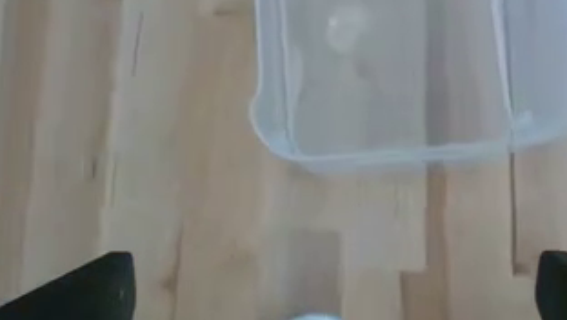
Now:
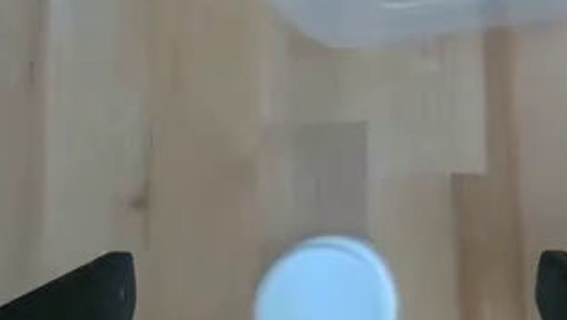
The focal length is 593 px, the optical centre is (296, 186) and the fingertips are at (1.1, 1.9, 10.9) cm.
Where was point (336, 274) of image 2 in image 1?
out of view
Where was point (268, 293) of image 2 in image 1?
out of view
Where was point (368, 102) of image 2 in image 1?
[342, 218]
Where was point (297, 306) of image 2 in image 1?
out of view
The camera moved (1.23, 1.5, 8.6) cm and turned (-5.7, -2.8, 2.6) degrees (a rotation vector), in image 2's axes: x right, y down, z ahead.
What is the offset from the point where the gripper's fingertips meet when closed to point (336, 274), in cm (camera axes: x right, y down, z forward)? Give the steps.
Same point in image 1: out of view, so can't triangulate
Estimated depth ≈ 15.2 cm
Right of the camera = (x - centre x) · depth / focal length = (336 - 296) · 15.2 / 593 = 1.0 cm
Down from the camera = (y - centre y) · depth / focal length = (274 - 186) · 15.2 / 593 = 2.3 cm
From the fingertips = (right, down, depth) - fingertips = (1.0, 2.3, 15.2) - (1.1, 1.9, 10.9) = (-0.1, 0.4, 4.3) cm
Would closing now pinch that exact spot? no
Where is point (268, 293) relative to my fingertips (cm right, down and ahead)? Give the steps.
Same point in image 1: out of view, so can't triangulate
Estimated depth ≈ 15.4 cm
Right of the camera = (x - centre x) · depth / focal length = (268 - 296) · 15.4 / 593 = -0.7 cm
Down from the camera = (y - centre y) · depth / focal length = (293 - 186) · 15.4 / 593 = 2.8 cm
From the fingertips = (right, down, depth) - fingertips = (-0.7, 2.8, 15.4) - (1.1, 1.9, 10.9) = (-1.8, 0.9, 4.5) cm
Would closing now pinch that exact spot? no
